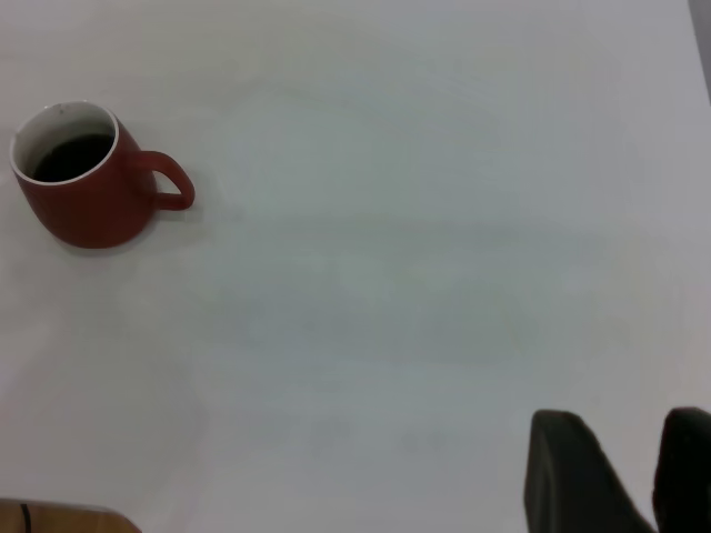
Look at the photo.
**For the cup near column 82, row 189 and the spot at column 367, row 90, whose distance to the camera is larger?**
The spot at column 367, row 90.

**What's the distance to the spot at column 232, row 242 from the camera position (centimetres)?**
57.6 centimetres.

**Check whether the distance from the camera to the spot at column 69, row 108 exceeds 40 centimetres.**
Yes.

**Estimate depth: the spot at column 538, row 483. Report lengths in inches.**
4.1 inches.

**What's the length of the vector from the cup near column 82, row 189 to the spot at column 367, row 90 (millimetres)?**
293 millimetres.

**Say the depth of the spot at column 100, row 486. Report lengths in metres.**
0.474 metres.

